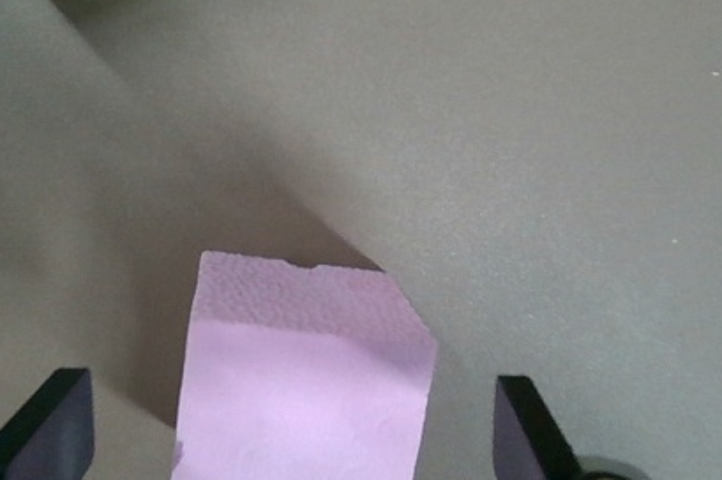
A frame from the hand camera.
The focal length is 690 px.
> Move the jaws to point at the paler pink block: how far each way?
Right 0.2 inches, then up 0.6 inches.
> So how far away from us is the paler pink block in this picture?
Around 6.3 inches.
